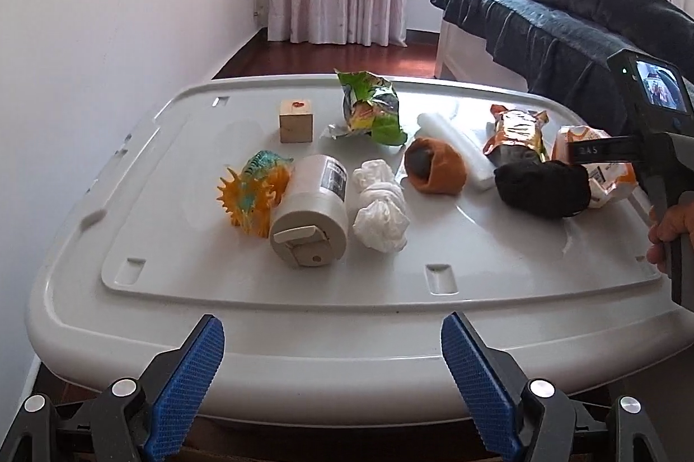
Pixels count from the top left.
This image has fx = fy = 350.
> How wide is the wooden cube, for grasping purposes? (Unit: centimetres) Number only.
3.4
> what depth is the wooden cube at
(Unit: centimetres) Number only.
32.8
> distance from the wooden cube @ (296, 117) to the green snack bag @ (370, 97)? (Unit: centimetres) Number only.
7.6
